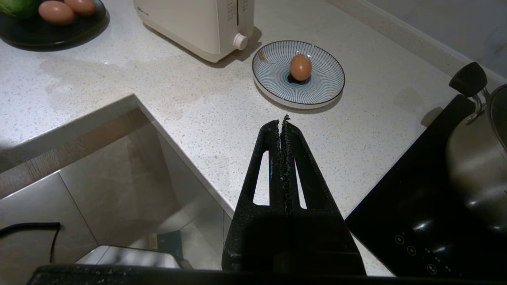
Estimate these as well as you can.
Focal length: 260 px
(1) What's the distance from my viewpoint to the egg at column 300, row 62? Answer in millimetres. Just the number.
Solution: 479
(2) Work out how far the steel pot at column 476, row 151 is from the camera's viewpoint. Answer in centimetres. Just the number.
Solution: 34.7
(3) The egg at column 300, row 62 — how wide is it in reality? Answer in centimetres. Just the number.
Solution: 4.0
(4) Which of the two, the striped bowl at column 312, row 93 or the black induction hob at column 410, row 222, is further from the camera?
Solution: striped bowl
